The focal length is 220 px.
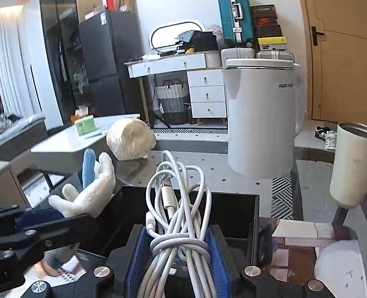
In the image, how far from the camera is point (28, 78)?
279.0 cm

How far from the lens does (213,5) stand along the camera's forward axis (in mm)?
1942

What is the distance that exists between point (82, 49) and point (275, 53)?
213.7 cm

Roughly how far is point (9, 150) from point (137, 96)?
1550 mm

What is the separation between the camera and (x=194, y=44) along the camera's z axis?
1.905 metres

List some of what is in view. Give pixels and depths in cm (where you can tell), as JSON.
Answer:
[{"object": "black box", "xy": [235, 214], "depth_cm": 22.3}, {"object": "plush", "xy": [93, 189], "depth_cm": 14.2}, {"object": "tall white bin", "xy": [264, 116], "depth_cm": 35.7}, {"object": "cream tumbler", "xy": [355, 165], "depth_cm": 24.3}, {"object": "coiled white charging cable", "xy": [176, 252]}]

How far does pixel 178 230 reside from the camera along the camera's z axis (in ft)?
0.354

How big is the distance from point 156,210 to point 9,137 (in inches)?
76.76

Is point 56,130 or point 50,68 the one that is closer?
point 56,130

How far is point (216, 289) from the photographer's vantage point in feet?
0.264

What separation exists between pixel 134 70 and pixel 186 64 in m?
0.594

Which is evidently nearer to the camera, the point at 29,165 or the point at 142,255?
the point at 142,255

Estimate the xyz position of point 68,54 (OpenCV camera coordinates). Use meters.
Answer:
(-1.539, -1.364, 2.441)

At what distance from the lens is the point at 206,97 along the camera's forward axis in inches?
80.43

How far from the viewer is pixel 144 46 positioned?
244.6 cm

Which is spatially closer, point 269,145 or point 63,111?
point 269,145

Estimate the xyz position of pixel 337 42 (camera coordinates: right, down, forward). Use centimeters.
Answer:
(162.3, -121.1, 164.8)

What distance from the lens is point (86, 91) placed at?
8.438ft
